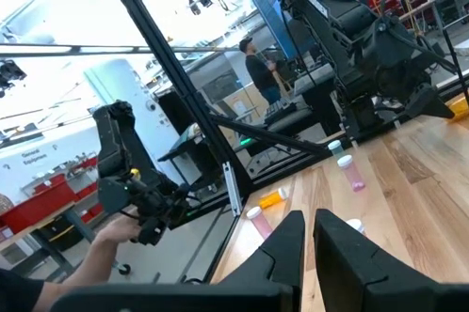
Input: Determine how far the end effector tips are from the pink bottle at (345,163). I need it in cm.
Output: 41.1 centimetres, roughly.
